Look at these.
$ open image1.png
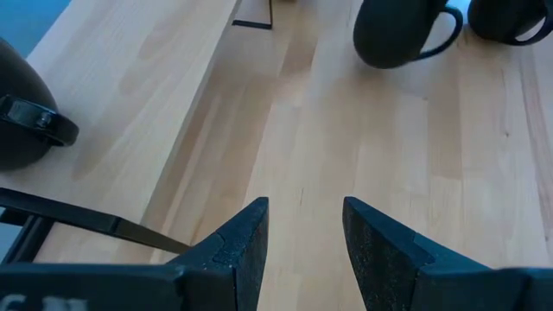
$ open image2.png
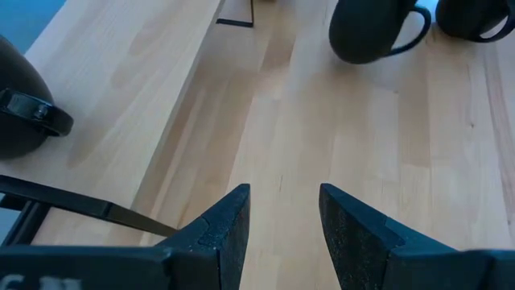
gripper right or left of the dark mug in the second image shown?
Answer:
right
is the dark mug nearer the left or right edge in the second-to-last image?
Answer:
left
